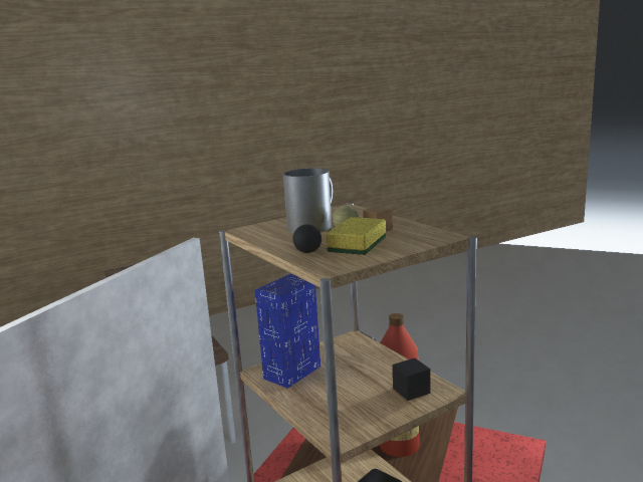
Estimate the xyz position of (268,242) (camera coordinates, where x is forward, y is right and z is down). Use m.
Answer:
(0.961, -0.084, 0.002)

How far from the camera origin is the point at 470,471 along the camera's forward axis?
1039mm

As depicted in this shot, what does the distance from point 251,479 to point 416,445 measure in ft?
1.205

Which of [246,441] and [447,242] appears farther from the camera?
[246,441]

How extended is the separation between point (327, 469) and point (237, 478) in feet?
5.100

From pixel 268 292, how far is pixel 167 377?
63.7cm

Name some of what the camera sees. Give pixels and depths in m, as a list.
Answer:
- sponge (356,235): 0.870 m
- mug (307,198): 0.977 m
- box (287,329): 1.027 m
- ball (306,238): 0.872 m

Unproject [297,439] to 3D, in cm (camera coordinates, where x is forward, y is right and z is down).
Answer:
(138.4, -5.4, 45.5)

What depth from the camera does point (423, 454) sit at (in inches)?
51.42

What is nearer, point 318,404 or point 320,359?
point 318,404

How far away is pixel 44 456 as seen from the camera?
1.195 meters

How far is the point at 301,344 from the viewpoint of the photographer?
1.064 meters

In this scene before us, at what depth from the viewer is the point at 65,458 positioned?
1.244 metres

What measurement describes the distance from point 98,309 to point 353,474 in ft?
2.092

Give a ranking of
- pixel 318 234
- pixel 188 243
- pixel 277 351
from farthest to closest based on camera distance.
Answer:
pixel 188 243
pixel 277 351
pixel 318 234

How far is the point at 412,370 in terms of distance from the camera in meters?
0.997

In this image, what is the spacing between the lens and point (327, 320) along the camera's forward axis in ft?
2.608

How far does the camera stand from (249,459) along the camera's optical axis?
1171 millimetres
